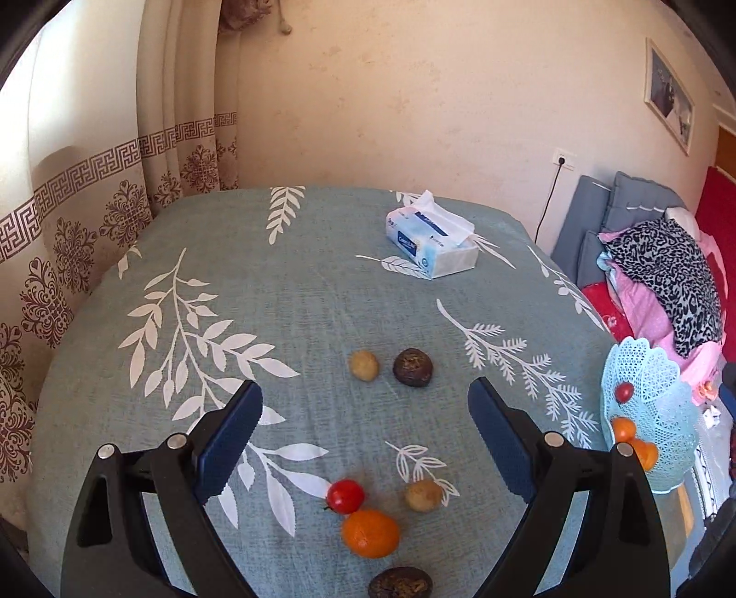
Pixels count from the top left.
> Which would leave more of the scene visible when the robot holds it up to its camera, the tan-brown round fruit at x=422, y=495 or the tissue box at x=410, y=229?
The tan-brown round fruit
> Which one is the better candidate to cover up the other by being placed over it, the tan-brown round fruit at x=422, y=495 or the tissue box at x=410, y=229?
The tissue box
